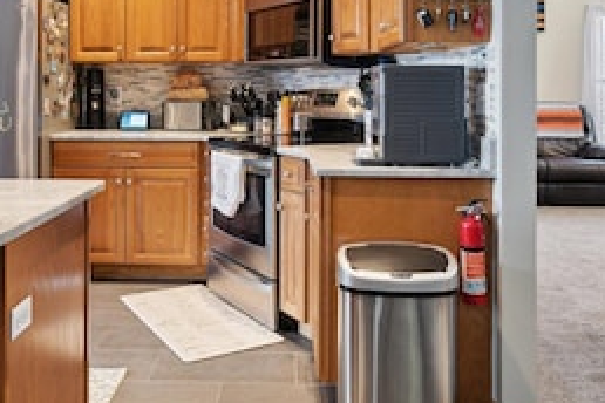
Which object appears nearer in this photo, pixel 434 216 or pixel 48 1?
pixel 434 216

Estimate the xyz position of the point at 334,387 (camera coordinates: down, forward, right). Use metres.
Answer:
(0.75, 3.12, 0.12)

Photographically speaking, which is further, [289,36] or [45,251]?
[289,36]

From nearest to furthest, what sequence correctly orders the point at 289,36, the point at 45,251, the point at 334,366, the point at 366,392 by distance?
1. the point at 45,251
2. the point at 366,392
3. the point at 334,366
4. the point at 289,36

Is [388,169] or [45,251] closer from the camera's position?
[45,251]

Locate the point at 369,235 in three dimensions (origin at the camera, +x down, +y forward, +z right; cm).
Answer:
(12, 288, 25)

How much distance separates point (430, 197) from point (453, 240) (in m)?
0.19

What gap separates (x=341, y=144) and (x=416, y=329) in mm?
1592

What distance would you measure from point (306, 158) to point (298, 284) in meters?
0.63

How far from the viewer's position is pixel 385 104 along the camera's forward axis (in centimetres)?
286

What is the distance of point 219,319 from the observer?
3.92 meters

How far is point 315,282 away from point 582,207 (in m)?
5.36

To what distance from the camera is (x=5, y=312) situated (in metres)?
1.60

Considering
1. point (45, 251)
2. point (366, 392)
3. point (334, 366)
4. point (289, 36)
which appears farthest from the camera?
point (289, 36)

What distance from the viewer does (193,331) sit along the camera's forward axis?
3.72 meters

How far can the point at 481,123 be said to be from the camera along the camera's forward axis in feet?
9.86

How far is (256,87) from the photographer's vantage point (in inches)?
200

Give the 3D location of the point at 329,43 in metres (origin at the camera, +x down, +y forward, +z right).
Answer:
(-0.87, 3.85, 0.14)

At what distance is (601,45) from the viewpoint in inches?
343

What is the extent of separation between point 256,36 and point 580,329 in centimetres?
245

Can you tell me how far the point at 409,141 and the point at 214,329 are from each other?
5.02ft

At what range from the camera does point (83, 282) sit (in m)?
2.28

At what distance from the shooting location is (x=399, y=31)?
290 centimetres
